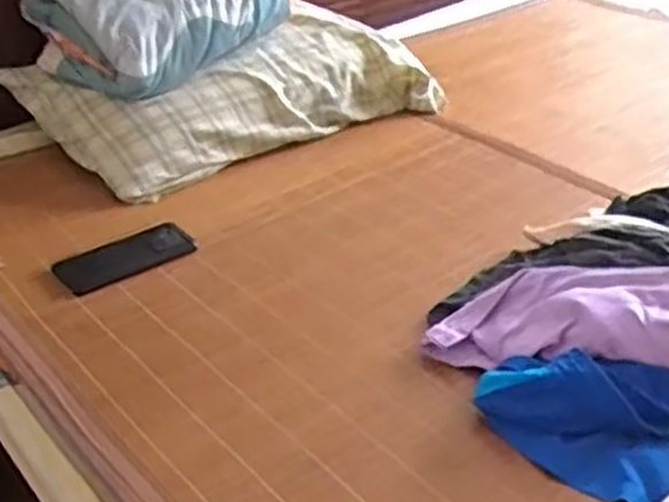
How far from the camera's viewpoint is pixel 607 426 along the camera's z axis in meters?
0.752

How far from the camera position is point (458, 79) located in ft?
4.955

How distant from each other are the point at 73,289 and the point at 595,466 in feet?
1.993

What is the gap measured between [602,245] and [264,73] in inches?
22.38

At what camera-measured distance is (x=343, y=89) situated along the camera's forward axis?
1325mm

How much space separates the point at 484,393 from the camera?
79.0cm

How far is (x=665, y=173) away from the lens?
1188mm

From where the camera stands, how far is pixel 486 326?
87.8cm

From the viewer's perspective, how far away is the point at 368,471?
2.465ft

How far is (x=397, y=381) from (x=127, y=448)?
0.254m

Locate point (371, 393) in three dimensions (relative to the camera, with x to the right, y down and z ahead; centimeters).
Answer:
(3.5, 13.3, 83.8)

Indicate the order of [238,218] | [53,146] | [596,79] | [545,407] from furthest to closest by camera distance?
[596,79], [53,146], [238,218], [545,407]

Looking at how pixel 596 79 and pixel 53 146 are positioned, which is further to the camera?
pixel 596 79

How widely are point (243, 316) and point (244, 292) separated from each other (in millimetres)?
44

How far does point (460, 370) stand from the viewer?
0.859m

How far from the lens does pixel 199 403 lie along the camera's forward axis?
813 millimetres

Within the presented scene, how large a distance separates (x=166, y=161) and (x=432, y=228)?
36.7 cm

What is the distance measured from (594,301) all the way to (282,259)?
0.366m

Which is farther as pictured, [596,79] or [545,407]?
[596,79]

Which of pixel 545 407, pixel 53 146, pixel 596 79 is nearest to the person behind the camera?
pixel 545 407

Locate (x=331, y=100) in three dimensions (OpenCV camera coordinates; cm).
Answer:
(-0.4, -22.4, 131.6)

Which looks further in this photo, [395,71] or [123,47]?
[395,71]

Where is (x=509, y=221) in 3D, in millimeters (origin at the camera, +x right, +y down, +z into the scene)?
(217, -36, 1100)
